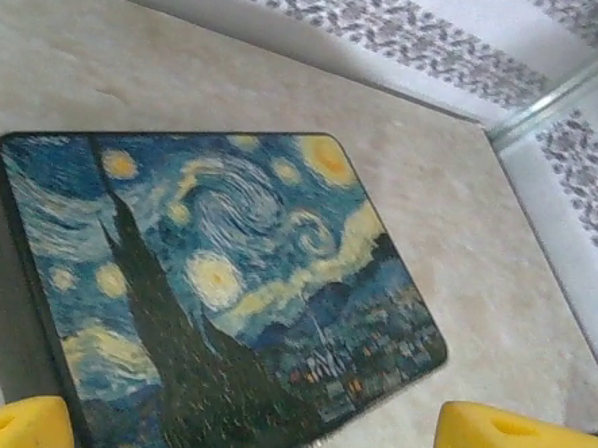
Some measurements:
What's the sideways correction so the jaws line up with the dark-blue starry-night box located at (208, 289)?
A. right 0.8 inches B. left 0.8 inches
B
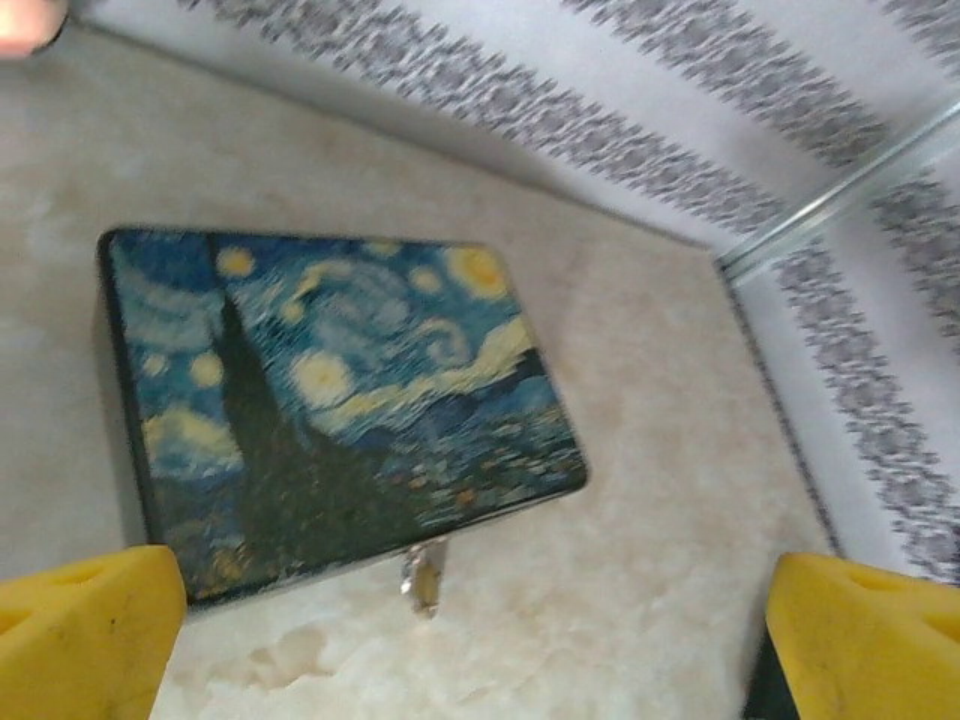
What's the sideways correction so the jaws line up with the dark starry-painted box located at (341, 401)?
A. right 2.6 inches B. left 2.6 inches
B
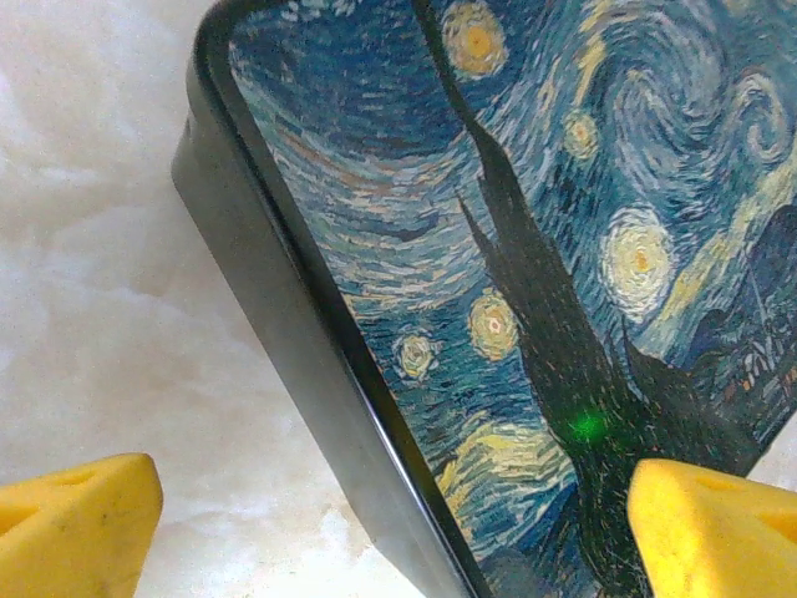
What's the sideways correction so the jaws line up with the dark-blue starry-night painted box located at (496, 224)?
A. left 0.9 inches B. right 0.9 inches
B
